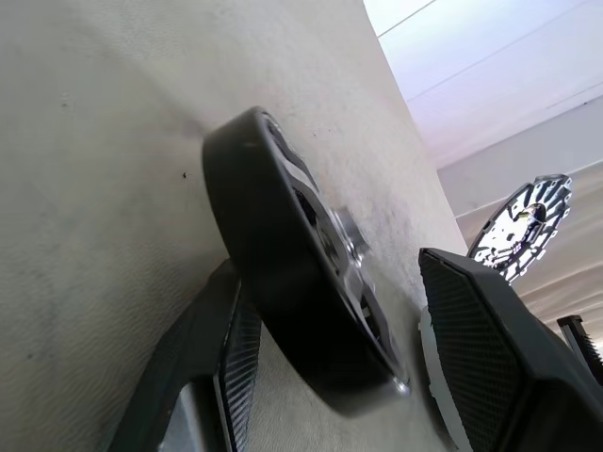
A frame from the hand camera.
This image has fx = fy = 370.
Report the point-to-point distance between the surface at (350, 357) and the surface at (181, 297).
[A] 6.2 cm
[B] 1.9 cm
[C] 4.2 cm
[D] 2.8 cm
[C] 4.2 cm

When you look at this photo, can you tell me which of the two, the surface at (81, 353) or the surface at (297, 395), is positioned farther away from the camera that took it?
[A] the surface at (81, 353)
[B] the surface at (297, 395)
[B] the surface at (297, 395)

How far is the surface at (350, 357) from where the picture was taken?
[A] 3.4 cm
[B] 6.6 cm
[B] 6.6 cm

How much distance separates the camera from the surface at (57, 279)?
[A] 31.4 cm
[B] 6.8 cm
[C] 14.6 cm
[B] 6.8 cm

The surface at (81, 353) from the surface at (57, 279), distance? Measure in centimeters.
1.4 cm

